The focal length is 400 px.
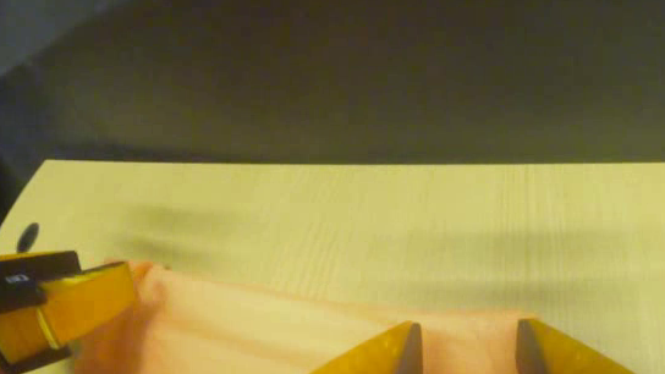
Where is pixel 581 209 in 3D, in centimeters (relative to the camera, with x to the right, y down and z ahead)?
(15.1, 1.8, 20.5)

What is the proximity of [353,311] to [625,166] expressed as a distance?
0.698 feet

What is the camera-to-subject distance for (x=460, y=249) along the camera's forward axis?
8.49 inches

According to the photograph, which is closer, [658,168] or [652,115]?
[652,115]

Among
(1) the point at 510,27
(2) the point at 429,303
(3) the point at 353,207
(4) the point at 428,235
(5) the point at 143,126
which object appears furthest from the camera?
(5) the point at 143,126

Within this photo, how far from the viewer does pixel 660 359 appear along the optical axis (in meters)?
0.121

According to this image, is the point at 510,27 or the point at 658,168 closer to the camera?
the point at 510,27

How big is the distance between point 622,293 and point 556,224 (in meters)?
0.065

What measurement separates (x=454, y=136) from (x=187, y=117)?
218 millimetres

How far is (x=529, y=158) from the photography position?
0.246 meters

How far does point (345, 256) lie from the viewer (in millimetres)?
238

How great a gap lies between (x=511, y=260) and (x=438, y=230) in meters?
0.050

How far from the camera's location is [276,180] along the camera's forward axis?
0.313 meters

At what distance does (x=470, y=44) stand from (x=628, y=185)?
154 mm

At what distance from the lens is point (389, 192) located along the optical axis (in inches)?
10.57

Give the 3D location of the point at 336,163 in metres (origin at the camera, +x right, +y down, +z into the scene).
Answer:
(0.003, -0.021, 0.309)

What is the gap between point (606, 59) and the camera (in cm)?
15.6

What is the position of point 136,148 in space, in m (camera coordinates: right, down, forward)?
(-0.221, -0.041, 0.391)

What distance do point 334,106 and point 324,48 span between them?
0.053 metres

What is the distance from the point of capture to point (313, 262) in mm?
242

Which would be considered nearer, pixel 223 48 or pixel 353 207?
pixel 223 48

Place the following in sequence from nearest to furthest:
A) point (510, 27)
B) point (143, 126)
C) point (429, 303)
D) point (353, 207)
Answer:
point (510, 27), point (429, 303), point (353, 207), point (143, 126)

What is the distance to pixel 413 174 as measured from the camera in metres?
0.274
